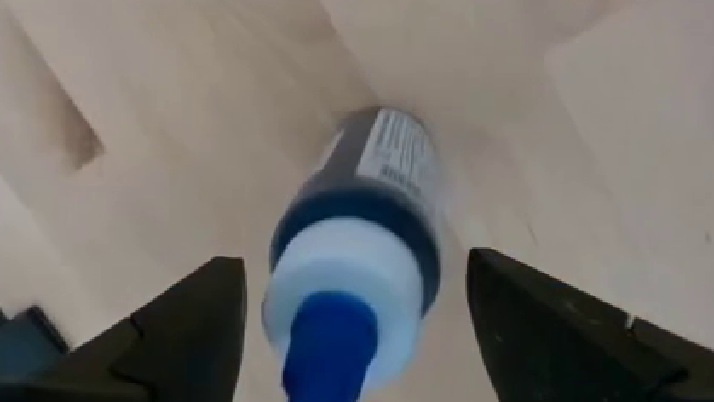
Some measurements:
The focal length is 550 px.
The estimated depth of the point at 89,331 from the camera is 21 cm.
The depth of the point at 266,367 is 21 cm.
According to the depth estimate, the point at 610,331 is 7 cm from the camera.
